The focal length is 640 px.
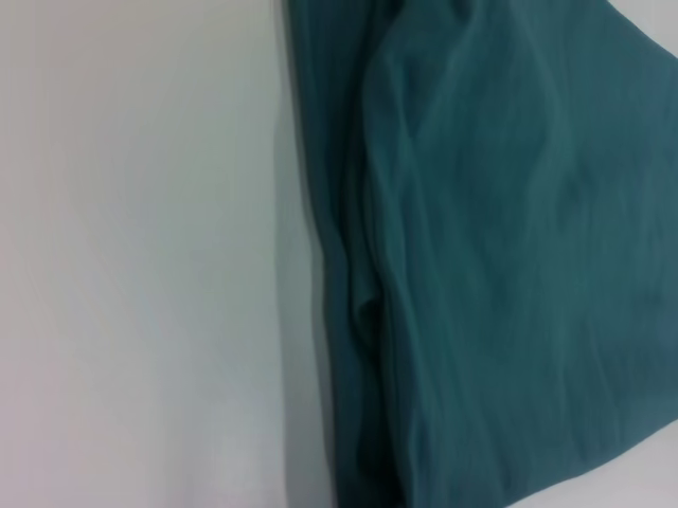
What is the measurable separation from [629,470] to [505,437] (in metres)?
0.134

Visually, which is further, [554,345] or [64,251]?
[554,345]

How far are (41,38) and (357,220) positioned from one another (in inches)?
3.79

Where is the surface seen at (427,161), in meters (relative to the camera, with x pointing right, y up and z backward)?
(0.032, 0.032, -0.215)

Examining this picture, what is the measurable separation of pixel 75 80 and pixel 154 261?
0.143 feet

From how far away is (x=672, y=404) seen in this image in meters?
0.370

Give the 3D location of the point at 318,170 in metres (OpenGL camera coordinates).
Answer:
(-0.004, 0.027, -0.195)

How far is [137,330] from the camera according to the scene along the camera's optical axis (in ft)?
0.481

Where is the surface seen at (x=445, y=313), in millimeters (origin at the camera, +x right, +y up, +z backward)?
(38, -19, -216)

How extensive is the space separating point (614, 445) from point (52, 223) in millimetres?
270

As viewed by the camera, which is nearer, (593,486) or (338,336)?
(338,336)

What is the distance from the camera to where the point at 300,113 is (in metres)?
0.195

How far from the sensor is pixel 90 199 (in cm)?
14.3

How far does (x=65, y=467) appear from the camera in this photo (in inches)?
5.17

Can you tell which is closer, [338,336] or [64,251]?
[64,251]

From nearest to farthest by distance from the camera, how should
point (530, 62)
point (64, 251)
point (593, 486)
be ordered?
point (64, 251) → point (530, 62) → point (593, 486)

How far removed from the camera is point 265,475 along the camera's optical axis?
167 millimetres

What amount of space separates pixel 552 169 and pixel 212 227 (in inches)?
6.77

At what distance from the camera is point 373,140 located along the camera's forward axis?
0.646 feet

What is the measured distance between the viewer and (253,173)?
178 mm

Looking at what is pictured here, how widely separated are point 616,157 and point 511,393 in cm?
17.6

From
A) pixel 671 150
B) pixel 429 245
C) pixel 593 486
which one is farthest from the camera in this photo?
pixel 671 150

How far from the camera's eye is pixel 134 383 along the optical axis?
0.144 m
